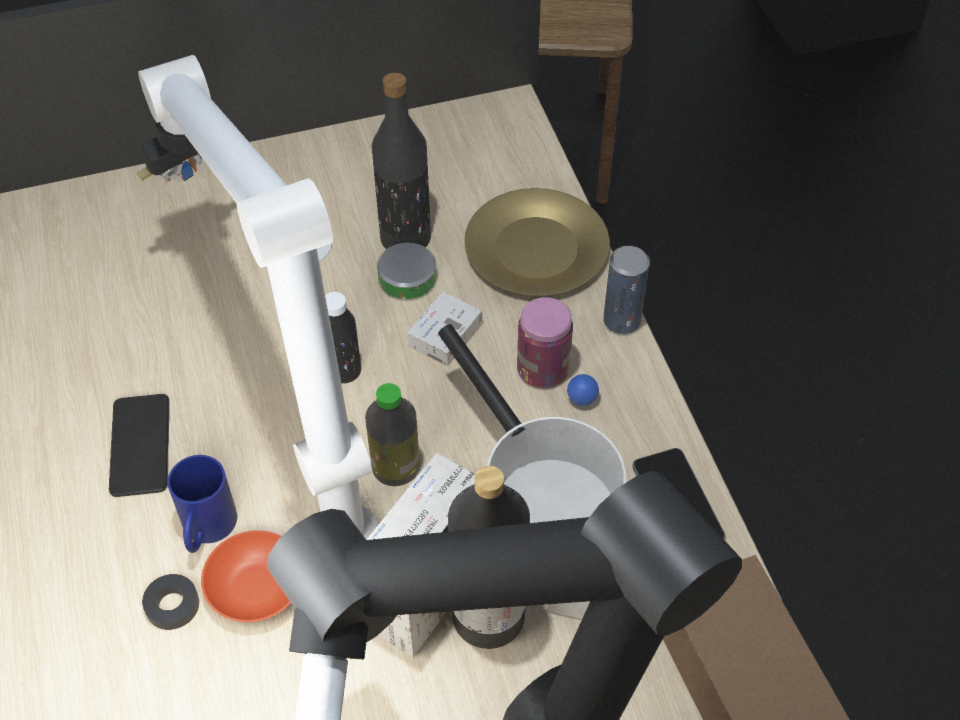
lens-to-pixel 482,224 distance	1.95 m
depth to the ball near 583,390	1.73 m
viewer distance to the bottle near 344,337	1.71 m
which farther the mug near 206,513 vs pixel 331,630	the mug near 206,513
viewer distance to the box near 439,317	1.82 m
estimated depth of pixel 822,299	2.87 m
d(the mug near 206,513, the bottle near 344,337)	0.29 m
